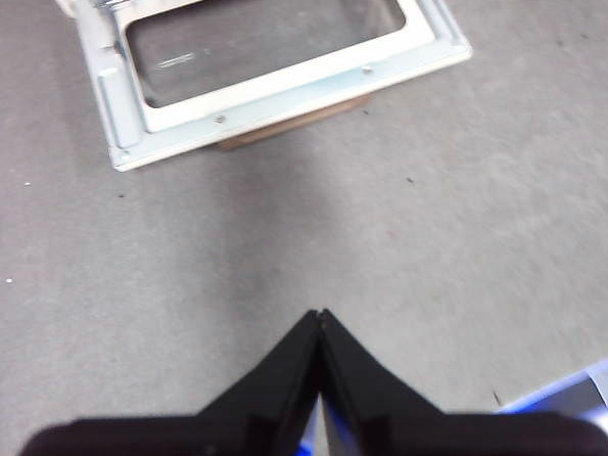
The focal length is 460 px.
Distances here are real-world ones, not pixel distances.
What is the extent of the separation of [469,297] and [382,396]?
29.2 cm

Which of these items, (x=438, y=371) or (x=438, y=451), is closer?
(x=438, y=451)

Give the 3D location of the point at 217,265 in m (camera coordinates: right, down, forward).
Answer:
(-0.068, 0.029, 0.367)

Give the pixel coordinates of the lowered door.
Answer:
[280,83]

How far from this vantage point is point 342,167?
1.269 ft

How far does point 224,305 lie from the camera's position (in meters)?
0.357

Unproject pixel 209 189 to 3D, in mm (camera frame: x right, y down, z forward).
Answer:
(-77, -32, 386)

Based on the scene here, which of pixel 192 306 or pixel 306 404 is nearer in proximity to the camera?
pixel 306 404

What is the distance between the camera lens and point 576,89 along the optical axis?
1.312ft

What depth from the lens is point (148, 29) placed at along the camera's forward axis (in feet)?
1.421

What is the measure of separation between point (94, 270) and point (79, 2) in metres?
0.222

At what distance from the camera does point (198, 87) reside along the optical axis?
0.414 m

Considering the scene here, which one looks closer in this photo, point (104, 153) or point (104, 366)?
point (104, 366)

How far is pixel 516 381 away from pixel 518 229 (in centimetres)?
11.7

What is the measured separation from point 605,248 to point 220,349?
30.8cm

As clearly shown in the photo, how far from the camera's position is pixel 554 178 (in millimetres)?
377

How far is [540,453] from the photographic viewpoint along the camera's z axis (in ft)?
0.166

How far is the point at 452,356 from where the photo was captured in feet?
1.114

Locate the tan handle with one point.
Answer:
(290,126)
